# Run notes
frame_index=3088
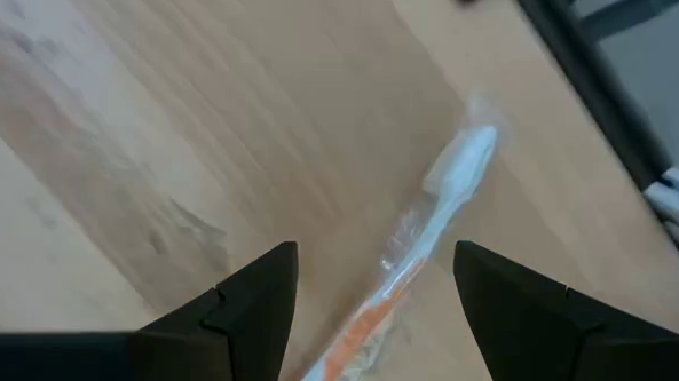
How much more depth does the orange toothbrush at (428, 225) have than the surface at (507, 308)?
About 0.061 metres.
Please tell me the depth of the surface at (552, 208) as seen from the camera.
About 0.151 metres.
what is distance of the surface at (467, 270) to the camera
About 0.097 metres.
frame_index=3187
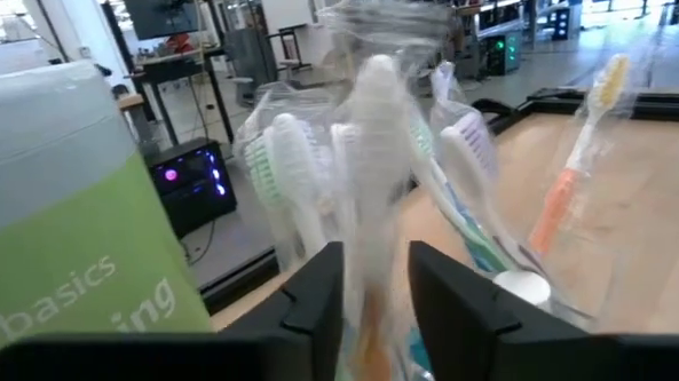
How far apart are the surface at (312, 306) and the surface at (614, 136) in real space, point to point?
About 0.574 metres.
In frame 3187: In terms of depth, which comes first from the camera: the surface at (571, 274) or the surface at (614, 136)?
The surface at (571, 274).
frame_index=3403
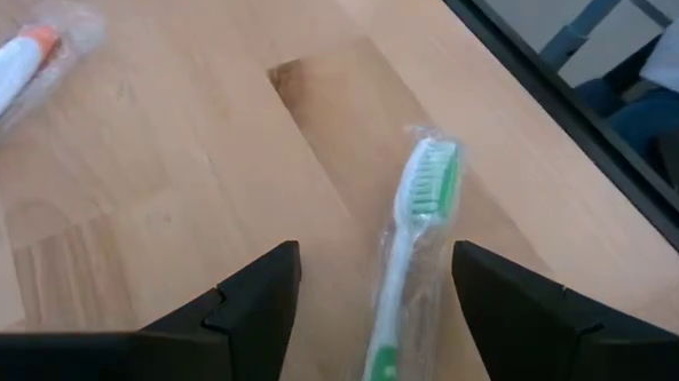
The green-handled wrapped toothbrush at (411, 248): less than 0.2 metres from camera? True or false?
True.
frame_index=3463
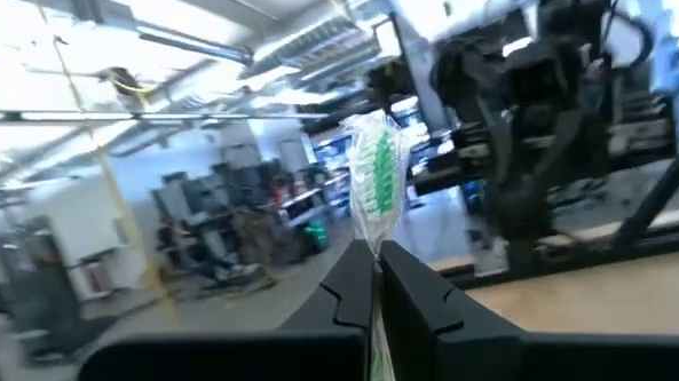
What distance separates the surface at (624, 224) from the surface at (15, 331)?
About 3.615 metres.
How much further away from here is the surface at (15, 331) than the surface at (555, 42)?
About 2.346 metres.
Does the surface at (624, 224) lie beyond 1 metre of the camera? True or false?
False.
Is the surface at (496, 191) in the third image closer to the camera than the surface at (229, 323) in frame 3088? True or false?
False.
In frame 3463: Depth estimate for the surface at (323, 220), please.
About 5.149 metres.
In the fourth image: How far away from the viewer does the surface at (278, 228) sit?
About 4.935 metres.
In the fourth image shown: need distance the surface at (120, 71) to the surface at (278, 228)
About 2.584 metres.
